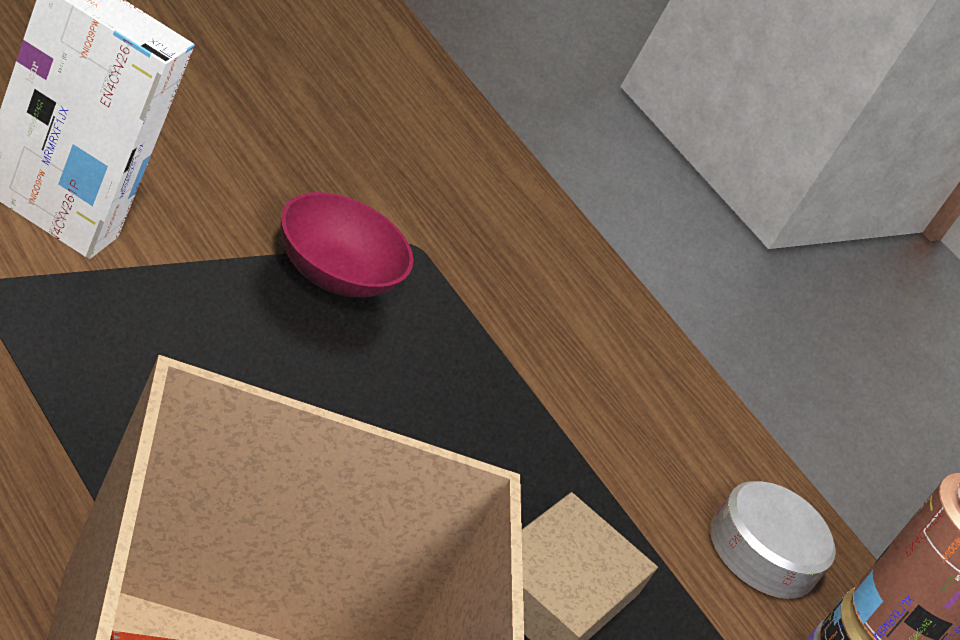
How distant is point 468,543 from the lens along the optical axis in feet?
3.218

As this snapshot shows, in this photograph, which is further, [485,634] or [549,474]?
[549,474]

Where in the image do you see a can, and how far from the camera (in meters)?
(772, 539), 1.242 meters

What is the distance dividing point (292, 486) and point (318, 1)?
75.5 centimetres

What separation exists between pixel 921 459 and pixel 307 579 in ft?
7.003

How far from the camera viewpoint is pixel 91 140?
116.6 centimetres

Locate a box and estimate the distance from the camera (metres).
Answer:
(577, 572), 1.138 metres

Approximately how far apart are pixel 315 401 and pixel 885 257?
2421 millimetres

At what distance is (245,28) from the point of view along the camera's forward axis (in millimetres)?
1522

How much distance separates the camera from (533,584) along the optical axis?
1.112 metres

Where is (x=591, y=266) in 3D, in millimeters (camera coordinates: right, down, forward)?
(91, -44, 1474)

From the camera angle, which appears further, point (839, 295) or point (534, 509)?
point (839, 295)

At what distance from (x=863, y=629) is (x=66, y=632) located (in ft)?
1.721

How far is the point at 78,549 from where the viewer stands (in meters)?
0.966

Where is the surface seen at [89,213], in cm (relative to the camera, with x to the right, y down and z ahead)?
(-25.8, -7.0, 119.4)

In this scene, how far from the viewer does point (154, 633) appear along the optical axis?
3.259 feet

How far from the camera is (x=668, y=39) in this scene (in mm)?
3401

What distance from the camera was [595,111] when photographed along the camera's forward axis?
3391 millimetres

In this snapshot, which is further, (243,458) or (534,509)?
(534,509)
